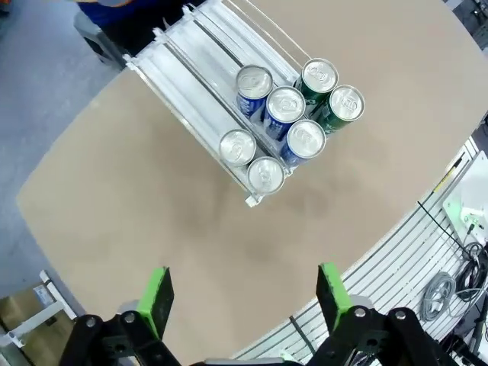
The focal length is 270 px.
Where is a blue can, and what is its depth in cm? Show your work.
Position in the image: (285, 103)
Opposite edges: (267, 99), (293, 122)
Apparent size = √((293 - 267)² + (122 - 99)²) = 35 px
Real size ≈ 4.6 cm
Depth = focal length · real size / apparent size = 270 · 4.6 / 35 = 35.5 cm
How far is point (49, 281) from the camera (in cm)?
136.1
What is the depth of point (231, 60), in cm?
48.5
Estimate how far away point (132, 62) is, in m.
0.481
